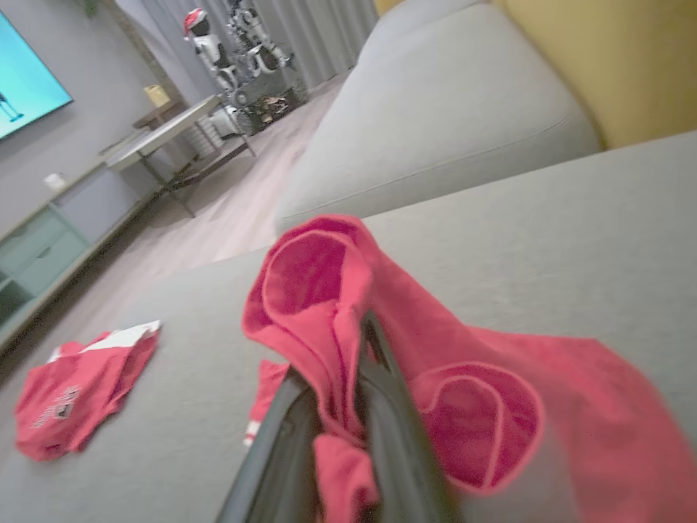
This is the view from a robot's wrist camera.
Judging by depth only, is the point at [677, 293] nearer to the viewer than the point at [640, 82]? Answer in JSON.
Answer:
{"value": true}
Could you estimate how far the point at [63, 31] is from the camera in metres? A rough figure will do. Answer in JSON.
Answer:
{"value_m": 2.6}
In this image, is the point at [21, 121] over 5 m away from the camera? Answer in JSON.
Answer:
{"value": false}
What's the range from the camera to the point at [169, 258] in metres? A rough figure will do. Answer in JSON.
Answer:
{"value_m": 1.8}
